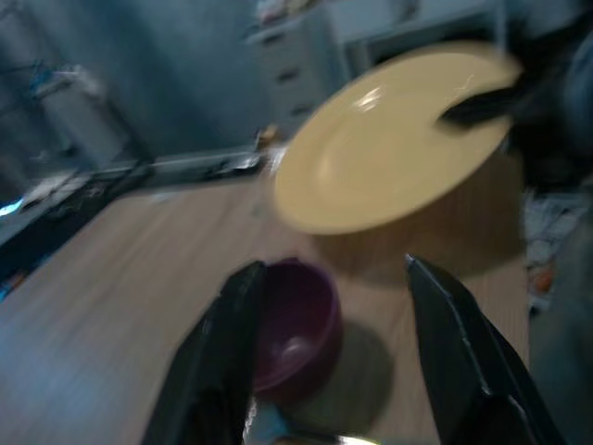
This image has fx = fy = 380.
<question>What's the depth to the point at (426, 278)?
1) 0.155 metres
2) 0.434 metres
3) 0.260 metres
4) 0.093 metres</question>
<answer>4</answer>
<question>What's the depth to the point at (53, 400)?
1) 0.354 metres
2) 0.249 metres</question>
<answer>1</answer>
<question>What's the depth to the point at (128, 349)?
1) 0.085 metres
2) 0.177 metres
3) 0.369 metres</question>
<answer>3</answer>
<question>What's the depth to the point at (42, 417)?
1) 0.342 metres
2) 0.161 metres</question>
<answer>1</answer>
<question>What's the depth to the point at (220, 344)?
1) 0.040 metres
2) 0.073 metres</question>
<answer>2</answer>
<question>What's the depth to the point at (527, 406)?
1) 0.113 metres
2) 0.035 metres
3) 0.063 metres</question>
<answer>3</answer>
